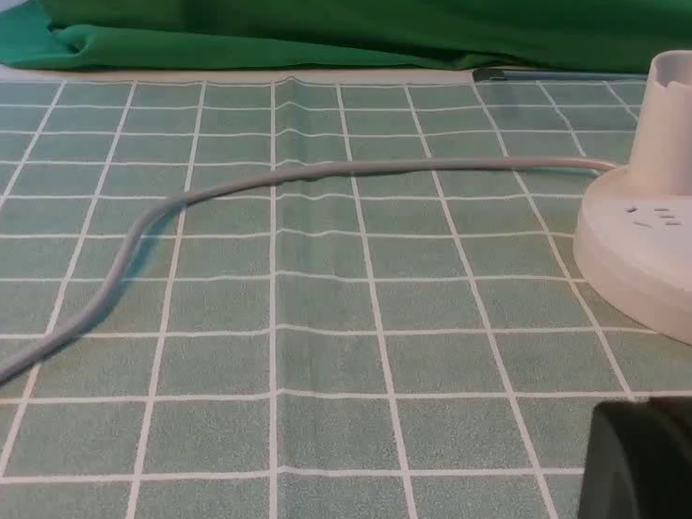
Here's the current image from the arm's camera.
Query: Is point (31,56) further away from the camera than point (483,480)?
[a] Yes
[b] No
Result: a
